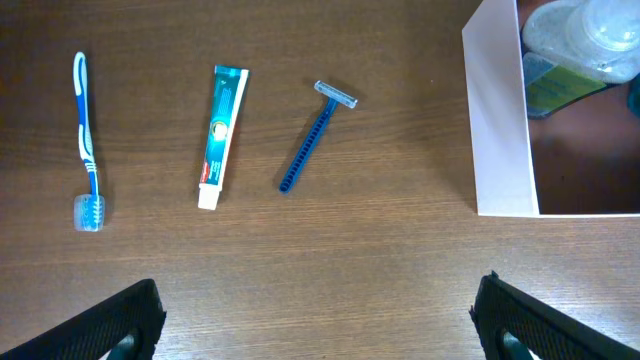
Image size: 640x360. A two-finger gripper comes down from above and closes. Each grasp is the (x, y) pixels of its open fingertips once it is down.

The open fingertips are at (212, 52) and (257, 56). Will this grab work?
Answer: No

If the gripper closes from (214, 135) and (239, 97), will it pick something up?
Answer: No

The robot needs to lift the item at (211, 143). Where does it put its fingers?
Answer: [[203, 135], [245, 139]]

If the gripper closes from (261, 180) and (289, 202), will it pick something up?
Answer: No

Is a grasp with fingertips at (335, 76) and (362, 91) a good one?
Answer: No

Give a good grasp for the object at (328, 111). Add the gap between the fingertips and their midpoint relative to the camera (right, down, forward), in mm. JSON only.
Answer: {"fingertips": [[298, 132], [326, 153]], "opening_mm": 36, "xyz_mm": [-8, -38, 324]}

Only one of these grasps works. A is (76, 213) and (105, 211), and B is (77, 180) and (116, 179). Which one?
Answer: B

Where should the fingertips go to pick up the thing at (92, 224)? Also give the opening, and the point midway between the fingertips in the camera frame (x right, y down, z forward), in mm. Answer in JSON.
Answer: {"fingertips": [[77, 142], [105, 139]], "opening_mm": 30, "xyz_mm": [-238, -41, 334]}

